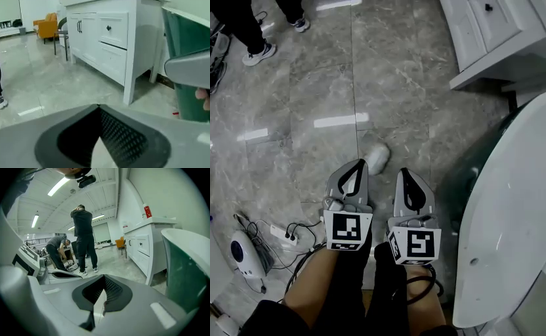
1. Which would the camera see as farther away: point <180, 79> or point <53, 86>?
point <53, 86>
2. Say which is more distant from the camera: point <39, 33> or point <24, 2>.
point <24, 2>
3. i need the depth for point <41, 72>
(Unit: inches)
approximately 48 in
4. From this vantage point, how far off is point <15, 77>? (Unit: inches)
approximately 43 in
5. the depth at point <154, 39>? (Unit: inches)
approximately 31 in
